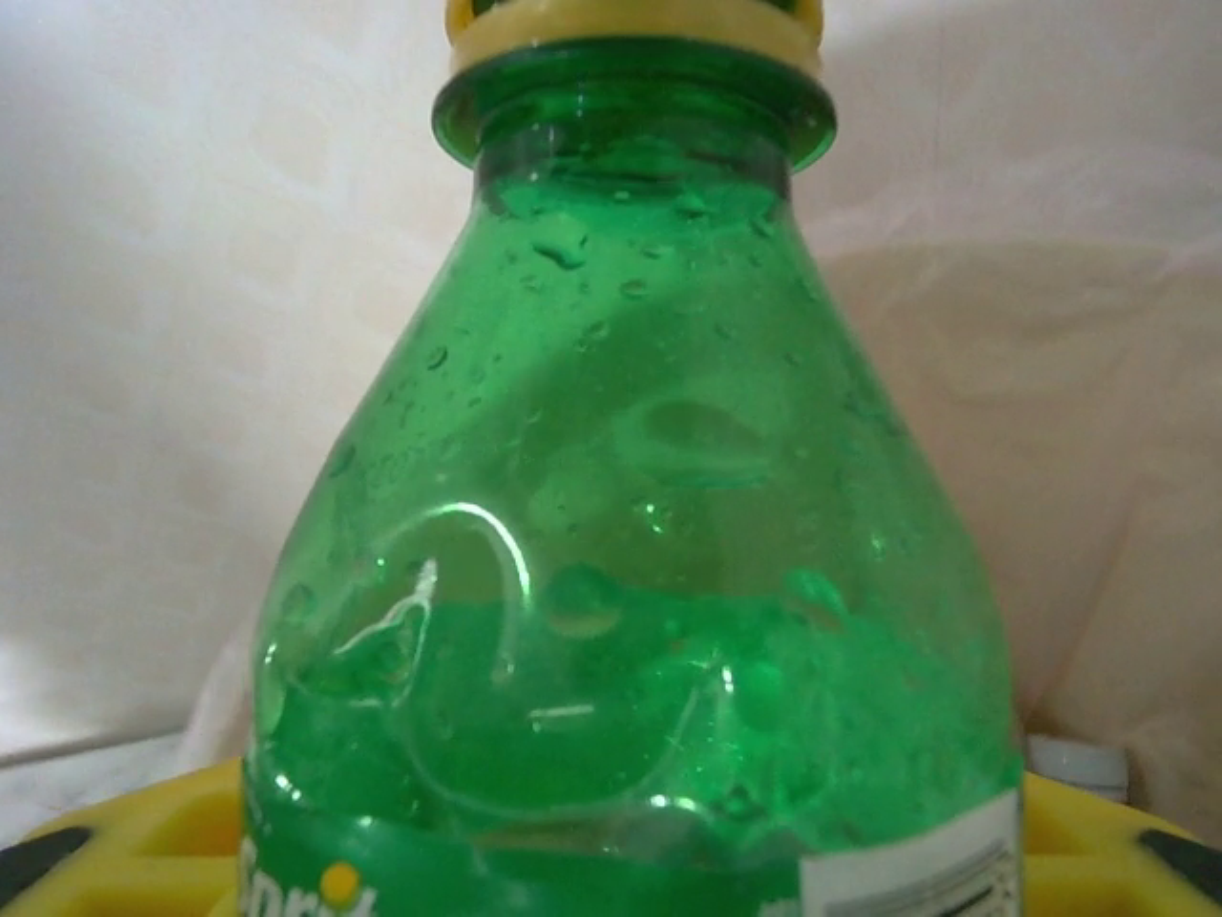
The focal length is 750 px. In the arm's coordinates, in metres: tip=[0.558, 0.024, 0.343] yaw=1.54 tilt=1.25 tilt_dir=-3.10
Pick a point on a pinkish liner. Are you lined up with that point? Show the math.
Pinkish liner: pixel (191, 287)
Going straight down, the gripper lands at: (615, 755)
Error right in the picture ≈ -0.167 m
Error up in the picture ≈ 0.205 m
Picture right, in the arm's axes = (cos(yaw), sin(yaw)) = (cos(1.54), sin(1.54)) = (0.031, 1.000)
Picture up, in the arm's axes = (-sin(yaw), cos(yaw)) = (-1.000, 0.031)
Move = error right * picture right + error up * picture up = -0.167 * (0.031, 1.000) + 0.205 * (-1.000, 0.031) = (-0.210, -0.161) m
Goal = tip + move = (0.558, 0.024) + (-0.210, -0.161) = (0.348, -0.137) m
Length of the move = sqrt((-0.210)^2 + (-0.161)^2) = 0.265 m
Lined up (within 0.02 m)? 0.265 >= 0.02, so no
